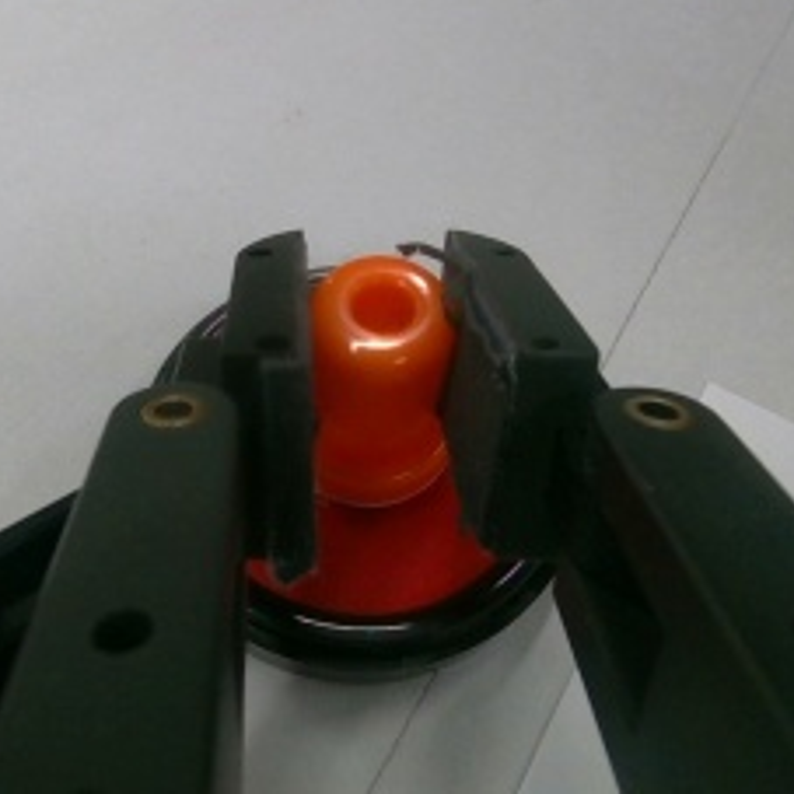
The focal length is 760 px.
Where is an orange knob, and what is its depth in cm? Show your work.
Location: (379, 330)
Edge pixels: (383, 257), (383, 505)
Span in the image = 505 - 257 = 248 px
Actual span ≈ 3.3 cm
Distance from the camera = focal length · actual span / span in the image = 760 · 3.3 / 248 = 10.1 cm
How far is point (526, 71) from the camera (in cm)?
18.7
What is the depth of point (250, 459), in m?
0.08
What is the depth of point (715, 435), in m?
0.07
